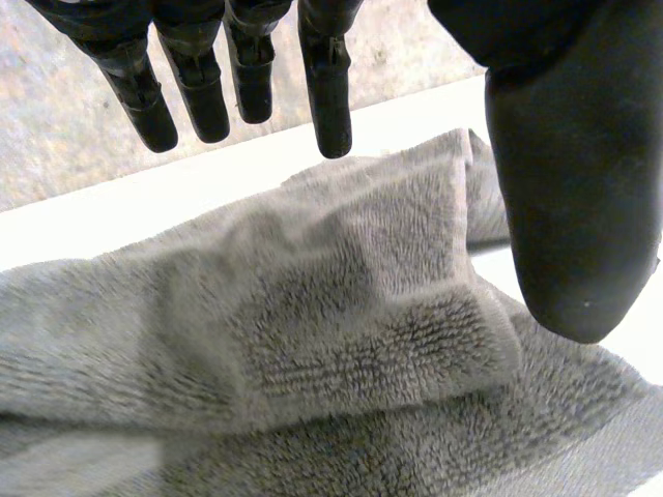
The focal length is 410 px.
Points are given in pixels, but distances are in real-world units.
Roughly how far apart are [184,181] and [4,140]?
23.6cm

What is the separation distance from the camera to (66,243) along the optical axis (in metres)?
0.42

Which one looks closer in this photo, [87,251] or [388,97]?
[87,251]

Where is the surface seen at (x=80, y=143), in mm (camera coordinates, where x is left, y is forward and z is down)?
(342, 547, -147)

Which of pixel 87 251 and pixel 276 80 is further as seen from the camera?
pixel 276 80

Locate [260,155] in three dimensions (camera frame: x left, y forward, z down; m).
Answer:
(0.099, 0.558, -0.132)

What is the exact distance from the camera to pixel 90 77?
52.3cm

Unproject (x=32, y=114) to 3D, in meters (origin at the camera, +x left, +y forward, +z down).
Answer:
(0.384, 0.516, -0.176)

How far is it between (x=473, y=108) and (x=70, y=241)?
22.28 inches

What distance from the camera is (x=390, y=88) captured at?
0.69m

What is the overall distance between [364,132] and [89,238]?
37.2cm

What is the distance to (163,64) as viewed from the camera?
548 mm

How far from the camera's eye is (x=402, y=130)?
1.866 ft

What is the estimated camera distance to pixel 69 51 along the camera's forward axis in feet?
1.66

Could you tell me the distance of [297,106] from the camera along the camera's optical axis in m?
0.64

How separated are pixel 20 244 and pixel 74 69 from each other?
9.44 inches

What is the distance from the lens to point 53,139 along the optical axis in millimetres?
534

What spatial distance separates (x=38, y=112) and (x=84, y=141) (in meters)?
0.06

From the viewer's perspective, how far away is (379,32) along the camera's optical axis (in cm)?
64.6

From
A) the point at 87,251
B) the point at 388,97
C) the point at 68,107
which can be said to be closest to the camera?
the point at 87,251

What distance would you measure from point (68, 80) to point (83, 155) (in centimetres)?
9.6

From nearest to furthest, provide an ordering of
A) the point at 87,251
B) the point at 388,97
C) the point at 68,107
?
1. the point at 87,251
2. the point at 68,107
3. the point at 388,97
